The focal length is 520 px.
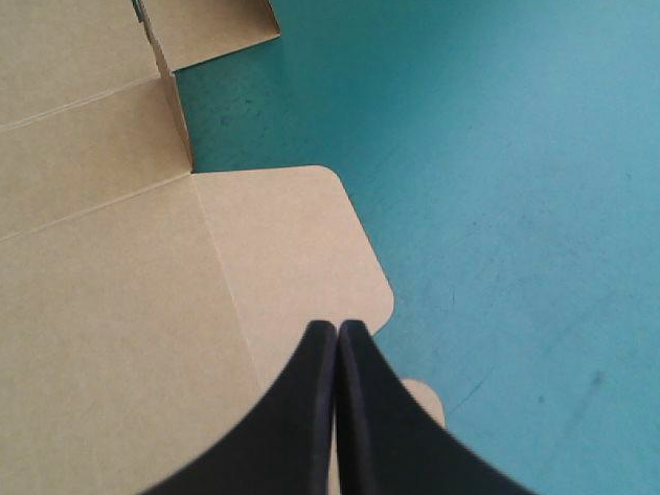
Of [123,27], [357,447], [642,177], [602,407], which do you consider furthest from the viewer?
[123,27]

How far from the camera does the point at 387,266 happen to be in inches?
13.74

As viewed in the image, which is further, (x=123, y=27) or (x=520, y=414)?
(x=123, y=27)

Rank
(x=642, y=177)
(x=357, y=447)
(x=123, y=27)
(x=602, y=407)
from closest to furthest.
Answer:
(x=357, y=447) → (x=602, y=407) → (x=642, y=177) → (x=123, y=27)

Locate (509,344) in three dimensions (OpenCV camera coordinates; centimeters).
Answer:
(11.2, 6.1, 32.8)

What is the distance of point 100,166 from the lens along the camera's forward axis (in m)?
0.383

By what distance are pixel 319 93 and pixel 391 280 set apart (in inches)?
6.35

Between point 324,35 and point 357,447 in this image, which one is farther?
point 324,35

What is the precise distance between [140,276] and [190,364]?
2.78 inches

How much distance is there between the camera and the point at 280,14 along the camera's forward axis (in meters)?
0.432

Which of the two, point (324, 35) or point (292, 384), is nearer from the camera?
point (292, 384)

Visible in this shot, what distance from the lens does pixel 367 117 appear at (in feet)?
1.285

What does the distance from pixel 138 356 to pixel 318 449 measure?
291 mm

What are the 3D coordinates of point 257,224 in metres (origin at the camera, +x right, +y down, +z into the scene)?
(-0.051, -0.016, 0.363)

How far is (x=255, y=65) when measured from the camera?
0.413 metres

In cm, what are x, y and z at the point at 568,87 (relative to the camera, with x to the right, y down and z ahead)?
(18.3, -12.3, 39.5)

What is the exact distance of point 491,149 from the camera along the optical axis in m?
0.379

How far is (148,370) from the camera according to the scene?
33.0 cm

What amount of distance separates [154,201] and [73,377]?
12.6 centimetres

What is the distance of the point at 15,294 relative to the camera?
1.152 feet

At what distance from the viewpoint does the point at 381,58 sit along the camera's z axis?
0.412 meters

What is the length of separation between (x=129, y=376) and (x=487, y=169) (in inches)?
11.00

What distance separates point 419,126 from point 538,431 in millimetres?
220
